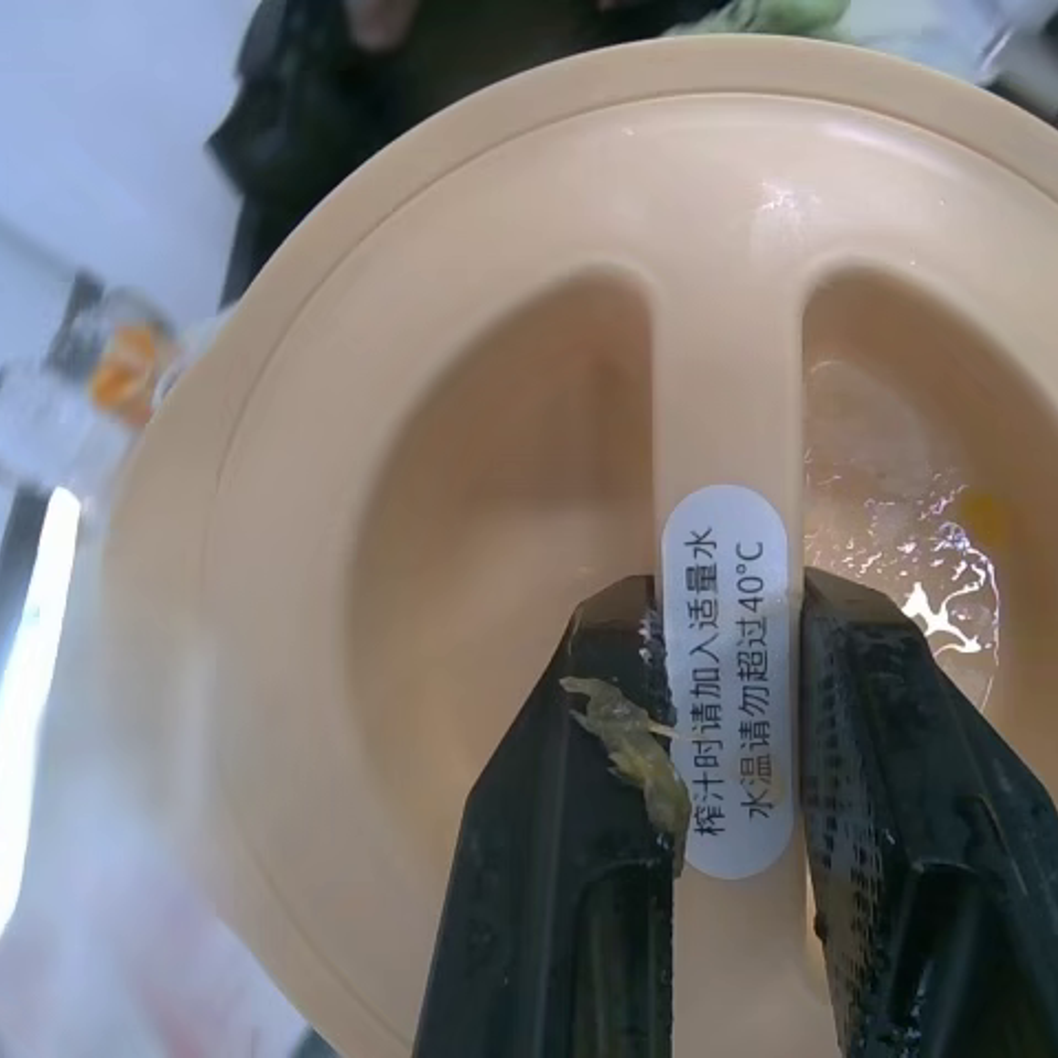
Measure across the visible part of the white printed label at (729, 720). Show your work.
Real span ≈ 4.2 cm
Edge pixels: (722, 485), (734, 877)
Span in pixels = √((734 - 722)² + (877 - 485)²) = 392 px
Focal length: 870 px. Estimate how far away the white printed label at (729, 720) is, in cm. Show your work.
Distance = focal length × real span / span in pixels = 870 × 4.2 / 392 = 9.3 cm
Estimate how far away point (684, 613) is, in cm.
9.0
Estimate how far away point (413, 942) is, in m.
0.094
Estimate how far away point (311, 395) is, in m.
0.097
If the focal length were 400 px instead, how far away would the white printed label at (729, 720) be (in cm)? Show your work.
Distance = focal length × real span / span in pixels = 400 × 4.2 / 392 = 4.3 cm
